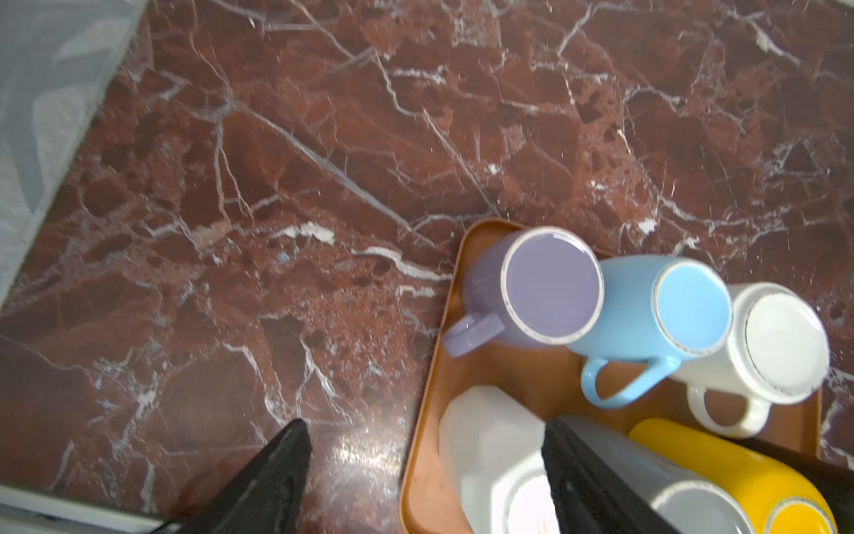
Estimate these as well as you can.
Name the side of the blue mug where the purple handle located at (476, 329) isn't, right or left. right
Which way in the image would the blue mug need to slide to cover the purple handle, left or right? left
